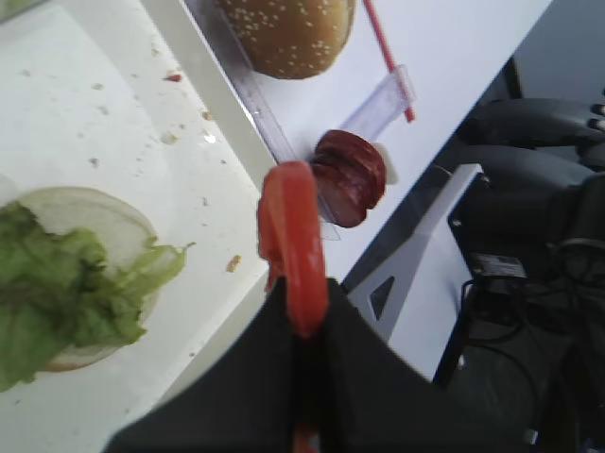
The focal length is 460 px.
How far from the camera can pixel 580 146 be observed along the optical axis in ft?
3.609

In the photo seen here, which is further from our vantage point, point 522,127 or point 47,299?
point 522,127

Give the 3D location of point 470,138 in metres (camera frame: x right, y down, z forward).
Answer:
(0.466, -0.184, 1.300)

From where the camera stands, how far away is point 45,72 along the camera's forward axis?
229 mm

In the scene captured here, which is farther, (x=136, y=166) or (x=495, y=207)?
(x=495, y=207)

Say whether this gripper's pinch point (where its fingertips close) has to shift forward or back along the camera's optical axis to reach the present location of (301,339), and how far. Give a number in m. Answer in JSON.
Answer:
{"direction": "back", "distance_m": 0.025}

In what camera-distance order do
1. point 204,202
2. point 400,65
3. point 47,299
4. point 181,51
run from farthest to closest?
point 400,65 → point 204,202 → point 181,51 → point 47,299

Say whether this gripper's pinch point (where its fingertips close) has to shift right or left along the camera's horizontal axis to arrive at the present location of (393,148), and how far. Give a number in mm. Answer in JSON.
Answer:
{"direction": "right", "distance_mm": 83}

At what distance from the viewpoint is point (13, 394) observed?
0.224 metres

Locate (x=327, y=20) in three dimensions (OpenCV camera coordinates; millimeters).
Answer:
(12, -95, 240)

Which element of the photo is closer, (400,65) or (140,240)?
(140,240)

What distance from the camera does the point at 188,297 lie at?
0.947 feet

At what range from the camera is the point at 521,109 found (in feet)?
3.801

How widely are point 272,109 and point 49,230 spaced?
0.169m

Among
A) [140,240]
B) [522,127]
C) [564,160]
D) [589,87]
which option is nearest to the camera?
[140,240]

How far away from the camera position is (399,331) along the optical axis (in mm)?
498

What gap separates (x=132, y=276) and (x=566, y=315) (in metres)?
0.403

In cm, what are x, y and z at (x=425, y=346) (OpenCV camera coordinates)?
(13.7, 16.1, 52.3)

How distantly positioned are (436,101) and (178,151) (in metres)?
0.302

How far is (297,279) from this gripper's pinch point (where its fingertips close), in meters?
0.029

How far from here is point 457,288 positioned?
1.635 ft

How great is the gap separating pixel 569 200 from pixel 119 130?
368 mm

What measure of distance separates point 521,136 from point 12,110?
47.05 inches

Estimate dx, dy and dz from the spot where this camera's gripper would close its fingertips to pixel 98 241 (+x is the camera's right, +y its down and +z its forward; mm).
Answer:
(-104, -9, 114)

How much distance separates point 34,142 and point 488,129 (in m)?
1.204

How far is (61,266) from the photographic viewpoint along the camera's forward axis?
214mm

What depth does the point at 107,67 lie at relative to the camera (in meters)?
0.250
